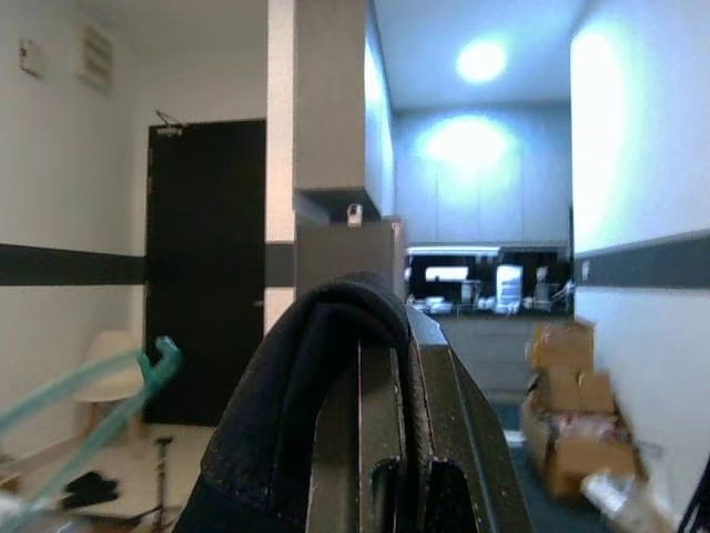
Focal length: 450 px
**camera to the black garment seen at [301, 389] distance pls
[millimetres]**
around 83 millimetres

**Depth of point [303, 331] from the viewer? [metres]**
around 0.089 metres

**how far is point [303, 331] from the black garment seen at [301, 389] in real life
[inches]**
around 0.4 inches

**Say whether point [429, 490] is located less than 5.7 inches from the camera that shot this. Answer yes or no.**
yes

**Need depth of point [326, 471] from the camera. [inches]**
around 2.7 inches

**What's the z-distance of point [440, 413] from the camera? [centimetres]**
around 7.1 centimetres

